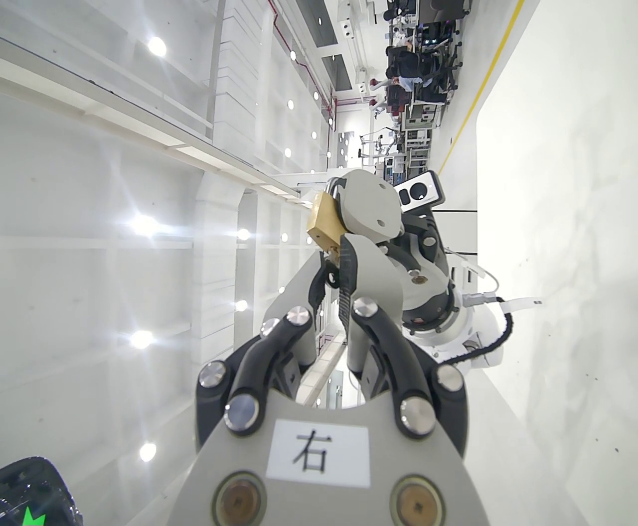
Prompt: What depth would a depth sensor at the camera report for the spot at pixel 225,104? Roughly is fine.
Response: 3.9 meters

Prompt: I need to know which of the spot at pixel 98,238 and the spot at pixel 523,356 is farther from the camera.
Response: The spot at pixel 98,238

Prompt: Tell me the distance from the viewpoint to the spot at pixel 156,57. Roughly is fine.
Response: 3.2 meters

